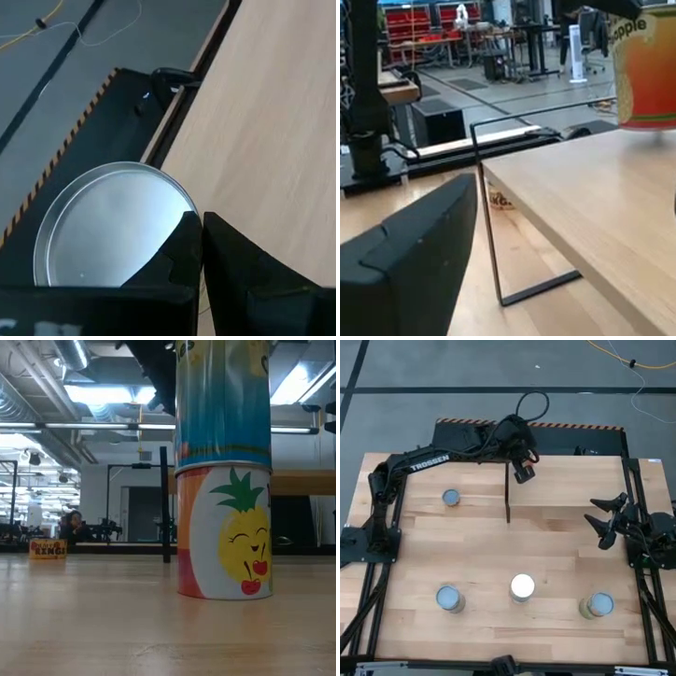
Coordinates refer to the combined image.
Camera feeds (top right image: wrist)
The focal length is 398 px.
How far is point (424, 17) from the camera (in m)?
5.450
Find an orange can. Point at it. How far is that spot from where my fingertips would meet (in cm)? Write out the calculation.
Where the fingertips would meet: at (577, 200), depth ≈ 10.9 cm
Orange can: at (651, 65), depth ≈ 32.4 cm
Ahead = object depth − fingertip depth = 32.4 − 10.9 = 21.5 cm
Right of the fingertips ≈ 8.2 cm
Down from the fingertips ≈ -7.4 cm
Total distance = √(ahead² + right² + down²) = √(21.5² + 8.2² + (-7.4)²) = 24.2 cm
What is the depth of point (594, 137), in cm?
38.8
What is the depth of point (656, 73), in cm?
32.5
